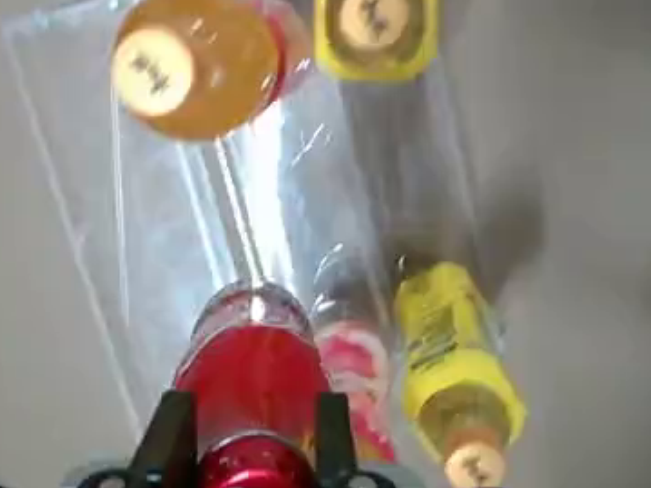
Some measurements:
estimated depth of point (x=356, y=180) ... 53.6 centimeters
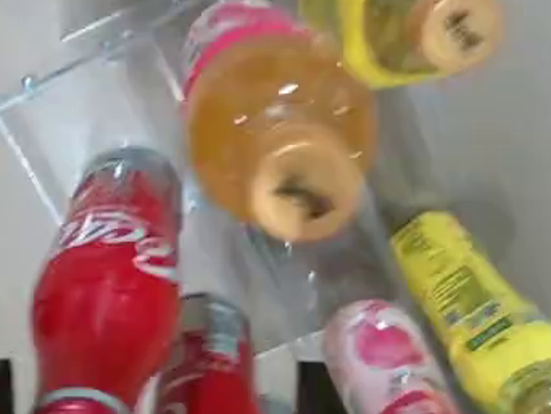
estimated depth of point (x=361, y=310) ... 43.1 centimeters
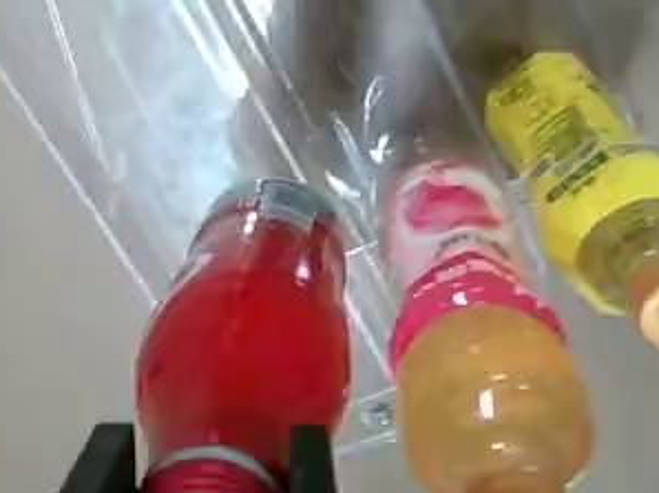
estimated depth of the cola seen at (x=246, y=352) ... 18.5 centimeters
